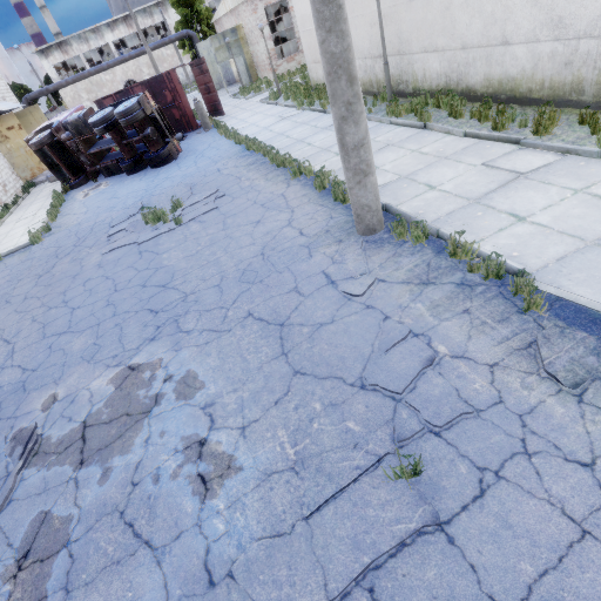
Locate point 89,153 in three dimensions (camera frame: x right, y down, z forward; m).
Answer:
(-10.20, -7.11, 17.47)

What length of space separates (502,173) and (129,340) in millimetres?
7230

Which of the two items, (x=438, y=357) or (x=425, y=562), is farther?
(x=438, y=357)

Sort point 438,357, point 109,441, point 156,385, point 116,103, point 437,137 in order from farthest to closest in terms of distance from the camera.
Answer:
1. point 116,103
2. point 437,137
3. point 156,385
4. point 109,441
5. point 438,357

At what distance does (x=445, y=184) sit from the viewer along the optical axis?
24.3 ft

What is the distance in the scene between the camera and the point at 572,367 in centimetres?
375

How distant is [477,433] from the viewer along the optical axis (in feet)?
11.6

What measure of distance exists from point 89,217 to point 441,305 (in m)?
13.3

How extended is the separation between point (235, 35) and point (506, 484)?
3339cm

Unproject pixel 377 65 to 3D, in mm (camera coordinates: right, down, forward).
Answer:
(2672, -8359, 13711)

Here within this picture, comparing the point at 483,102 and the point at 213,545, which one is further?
the point at 483,102

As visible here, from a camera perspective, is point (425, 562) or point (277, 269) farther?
point (277, 269)

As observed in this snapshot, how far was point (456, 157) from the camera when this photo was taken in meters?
8.25

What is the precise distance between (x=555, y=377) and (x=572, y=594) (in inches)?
70.1

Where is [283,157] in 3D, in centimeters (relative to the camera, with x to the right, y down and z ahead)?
(-54, -415, 1100)

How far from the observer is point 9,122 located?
23.3 m

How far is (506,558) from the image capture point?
2.77 meters

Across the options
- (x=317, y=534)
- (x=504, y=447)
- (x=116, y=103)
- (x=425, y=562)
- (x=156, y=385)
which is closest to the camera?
(x=425, y=562)

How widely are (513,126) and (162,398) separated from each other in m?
9.09

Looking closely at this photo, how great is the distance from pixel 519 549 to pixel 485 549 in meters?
0.22

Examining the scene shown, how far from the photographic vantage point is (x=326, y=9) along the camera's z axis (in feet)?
15.9

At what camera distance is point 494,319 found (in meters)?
4.51

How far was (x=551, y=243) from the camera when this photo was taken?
5286 millimetres
